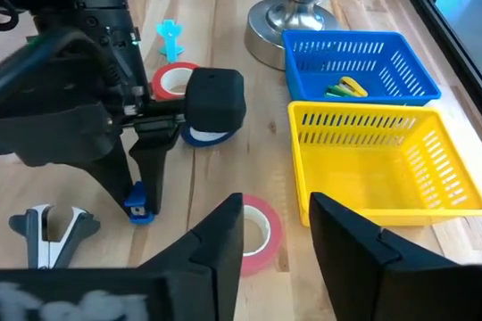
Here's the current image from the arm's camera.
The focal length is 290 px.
Question: to point at the red tape roll at (260, 213) how must the gripper move in left right and up down
(Unit: cm) Just the number. Use signs: + is right and down.
Answer: (-0.7, 7.1)

Question: How far does the blue tape roll at (195, 142) sit from the gripper fingertips? (Unit: cm) Just the number.
Answer: 19.5

Question: The yellow tray at (377, 159) on the left side of the tool? True or false?
Answer: false

Question: Along the approach vector, what's the offset from the TCP to the yellow tray at (377, 159)? (Unit: cm) Just the number.
Answer: 19.8

